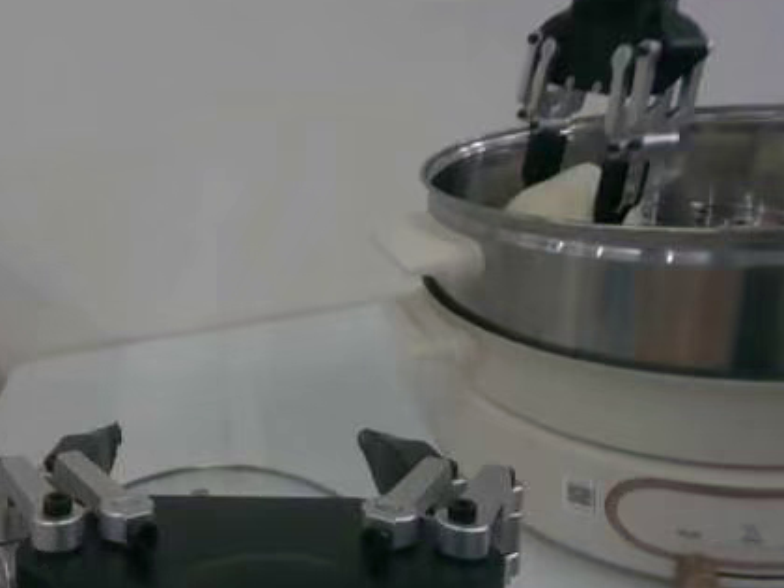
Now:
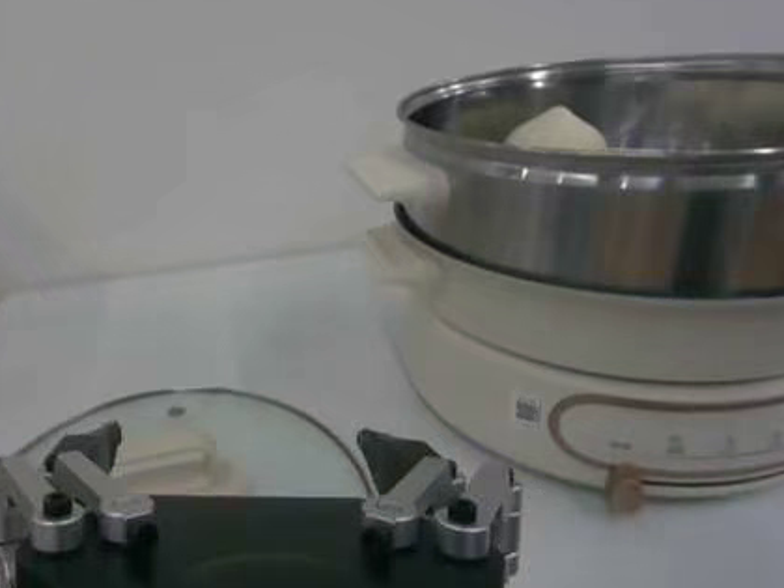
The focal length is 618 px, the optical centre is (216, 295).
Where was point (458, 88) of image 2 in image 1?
[480, 146]
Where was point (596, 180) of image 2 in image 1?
[639, 254]
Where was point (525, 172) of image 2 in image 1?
[560, 245]
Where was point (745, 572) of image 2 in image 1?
out of view
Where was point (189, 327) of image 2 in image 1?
[208, 395]
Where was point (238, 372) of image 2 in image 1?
[262, 445]
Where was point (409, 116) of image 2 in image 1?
[432, 180]
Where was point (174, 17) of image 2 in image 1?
[184, 82]
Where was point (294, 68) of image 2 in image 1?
[306, 127]
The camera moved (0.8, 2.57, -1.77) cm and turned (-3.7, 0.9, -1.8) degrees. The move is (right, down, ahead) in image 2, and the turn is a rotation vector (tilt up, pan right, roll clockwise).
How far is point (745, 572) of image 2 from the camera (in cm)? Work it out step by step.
Same point in image 1: out of view, so can't triangulate
Depth by eye ~ 32.7 cm
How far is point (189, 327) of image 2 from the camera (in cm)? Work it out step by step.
Same point in image 1: (208, 395)
Lens distortion: small
Without the rotation = (208, 395) rotated by (3.7, -0.9, 1.8) degrees = (196, 354)
Shift in y = 354 - 327 = 27 px
Pixels from centre = 354 - 295 = 59 px
Depth = (focal length * move down - pixels from centre * move ahead) / shift = (618 * 2.57 - 59 * (-1.77)) / 27 = (1588.26 - (-104.43)) / 27 = 1692.69 / 27 = 62.7 cm
